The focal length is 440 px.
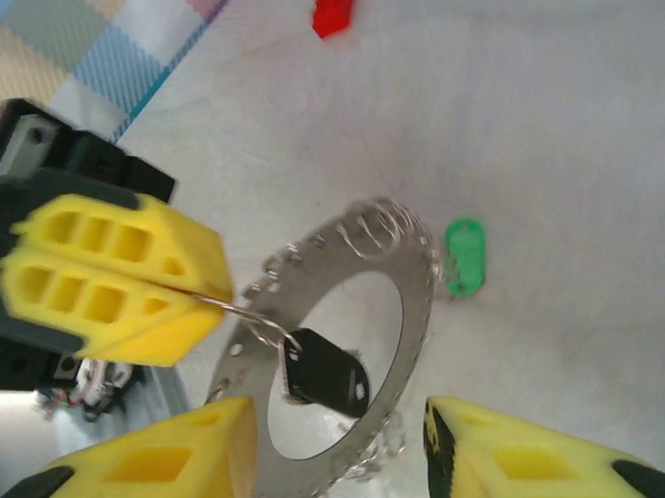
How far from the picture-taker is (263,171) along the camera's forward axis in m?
0.386

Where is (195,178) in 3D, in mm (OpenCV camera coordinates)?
(-140, -72, 446)

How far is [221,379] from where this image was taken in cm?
13.3

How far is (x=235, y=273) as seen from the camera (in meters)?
0.356

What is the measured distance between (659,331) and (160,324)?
20.2 centimetres

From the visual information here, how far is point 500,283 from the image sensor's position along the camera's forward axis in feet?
0.769

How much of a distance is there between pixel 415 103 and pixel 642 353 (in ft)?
0.697

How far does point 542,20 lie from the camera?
0.284m

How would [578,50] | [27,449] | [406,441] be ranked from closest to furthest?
[406,441]
[578,50]
[27,449]

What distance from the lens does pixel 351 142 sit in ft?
1.113

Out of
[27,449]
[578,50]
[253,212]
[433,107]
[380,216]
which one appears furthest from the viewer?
[27,449]

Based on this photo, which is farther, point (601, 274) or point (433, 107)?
point (433, 107)

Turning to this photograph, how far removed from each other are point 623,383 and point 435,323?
9.1 centimetres

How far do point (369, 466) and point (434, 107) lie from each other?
0.233 meters

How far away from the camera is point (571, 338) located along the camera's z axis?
20.6 cm

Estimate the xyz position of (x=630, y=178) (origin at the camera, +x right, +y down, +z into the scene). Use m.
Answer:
(0.149, -0.036, 0.218)

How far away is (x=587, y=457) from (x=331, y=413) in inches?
8.26

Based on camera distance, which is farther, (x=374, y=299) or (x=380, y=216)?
(x=374, y=299)

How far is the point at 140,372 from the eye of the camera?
0.374 metres

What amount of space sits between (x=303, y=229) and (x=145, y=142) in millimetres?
318

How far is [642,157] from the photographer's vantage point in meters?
0.219

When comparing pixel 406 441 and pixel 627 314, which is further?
pixel 406 441

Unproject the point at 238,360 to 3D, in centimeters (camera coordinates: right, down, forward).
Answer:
(-2.9, 3.4, 13.5)
